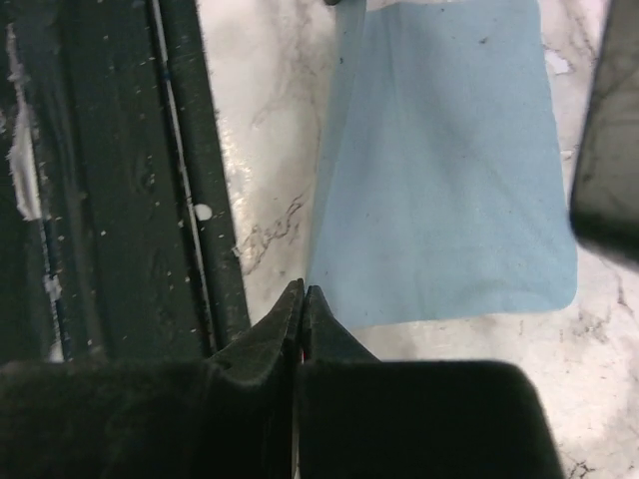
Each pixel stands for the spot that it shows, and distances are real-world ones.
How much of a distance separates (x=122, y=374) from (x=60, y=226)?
0.175 m

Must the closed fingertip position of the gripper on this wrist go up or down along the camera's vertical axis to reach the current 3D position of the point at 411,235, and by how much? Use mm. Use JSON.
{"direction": "up", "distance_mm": 23}

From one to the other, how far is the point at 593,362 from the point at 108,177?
0.742 ft

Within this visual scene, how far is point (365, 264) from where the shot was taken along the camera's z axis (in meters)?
0.168

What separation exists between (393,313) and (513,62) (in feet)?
0.403

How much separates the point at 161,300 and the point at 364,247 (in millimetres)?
92

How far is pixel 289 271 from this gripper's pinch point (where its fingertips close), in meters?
0.023

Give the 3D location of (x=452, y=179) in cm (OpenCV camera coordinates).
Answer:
(5.6, -2.7, 16.8)

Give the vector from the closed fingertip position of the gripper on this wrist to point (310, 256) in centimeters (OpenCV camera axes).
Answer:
(0.0, -1.3, 2.0)

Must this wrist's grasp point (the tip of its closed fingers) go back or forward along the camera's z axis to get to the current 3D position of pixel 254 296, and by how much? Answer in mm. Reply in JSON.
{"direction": "forward", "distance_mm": 20}

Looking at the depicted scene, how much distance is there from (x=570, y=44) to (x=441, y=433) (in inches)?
7.93

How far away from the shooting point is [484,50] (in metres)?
0.172

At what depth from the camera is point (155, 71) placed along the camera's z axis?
0.590ft

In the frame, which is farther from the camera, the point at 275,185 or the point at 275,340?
the point at 275,185

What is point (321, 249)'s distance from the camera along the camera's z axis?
169 millimetres

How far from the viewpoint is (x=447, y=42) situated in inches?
6.81

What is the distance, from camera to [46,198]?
17.5cm

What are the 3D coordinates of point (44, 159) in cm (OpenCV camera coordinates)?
(-12.7, -3.8, 17.7)

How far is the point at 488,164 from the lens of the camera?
0.169m

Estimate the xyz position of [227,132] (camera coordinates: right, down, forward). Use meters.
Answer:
(-0.043, -0.049, 0.175)

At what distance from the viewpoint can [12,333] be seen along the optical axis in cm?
16.9

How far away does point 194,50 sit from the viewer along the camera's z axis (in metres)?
0.180

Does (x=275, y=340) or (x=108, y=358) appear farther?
(x=108, y=358)
